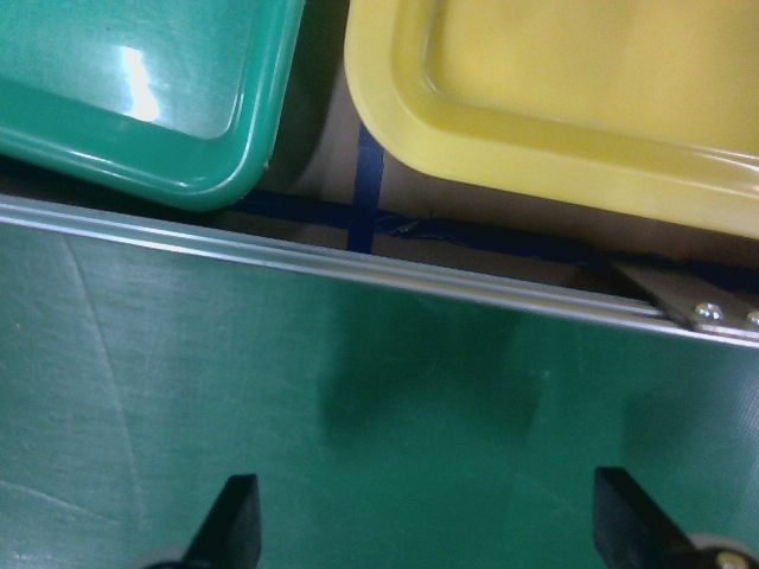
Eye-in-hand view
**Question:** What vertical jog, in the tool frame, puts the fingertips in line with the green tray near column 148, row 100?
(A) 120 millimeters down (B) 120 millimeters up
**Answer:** B

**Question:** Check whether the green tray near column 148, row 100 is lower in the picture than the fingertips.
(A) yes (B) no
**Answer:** B

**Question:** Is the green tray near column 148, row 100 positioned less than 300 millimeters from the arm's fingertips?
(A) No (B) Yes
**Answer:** B

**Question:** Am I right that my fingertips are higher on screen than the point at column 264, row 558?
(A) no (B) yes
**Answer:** B

